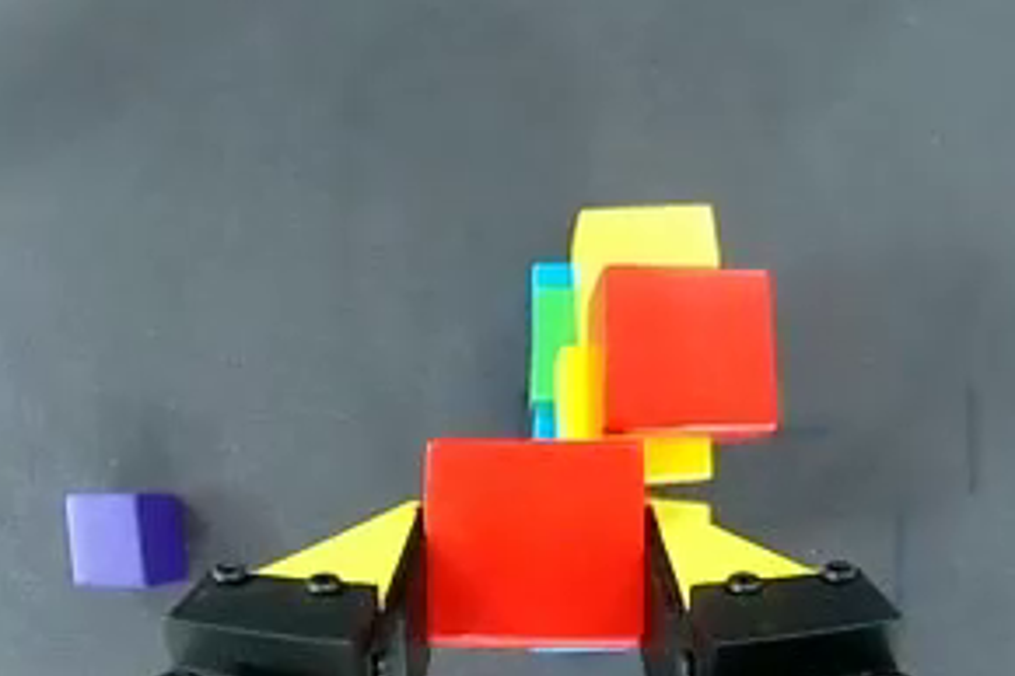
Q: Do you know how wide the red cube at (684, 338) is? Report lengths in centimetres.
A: 3.1 centimetres.
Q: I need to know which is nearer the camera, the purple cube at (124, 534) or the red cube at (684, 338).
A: The red cube.
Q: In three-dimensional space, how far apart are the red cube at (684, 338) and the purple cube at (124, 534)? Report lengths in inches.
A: 7.1 inches.
